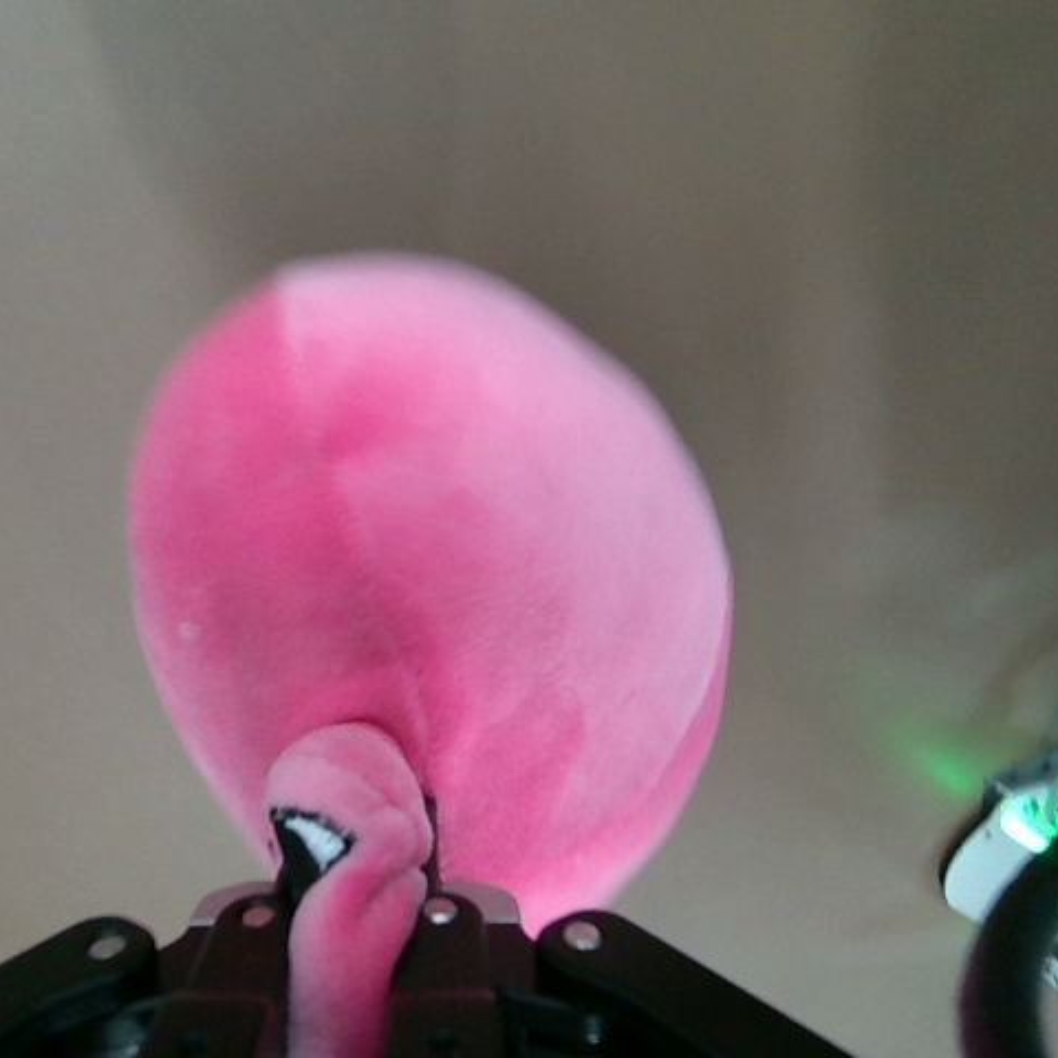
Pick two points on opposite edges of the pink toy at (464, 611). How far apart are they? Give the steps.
Physical size ≈ 12.8 cm
Edge pixels: (172, 718), (714, 520)
Size in pixels = √((714 - 172)² + (718 - 520)²) = 577 px
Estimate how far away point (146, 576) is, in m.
0.197
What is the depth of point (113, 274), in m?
0.434
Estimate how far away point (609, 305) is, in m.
0.516
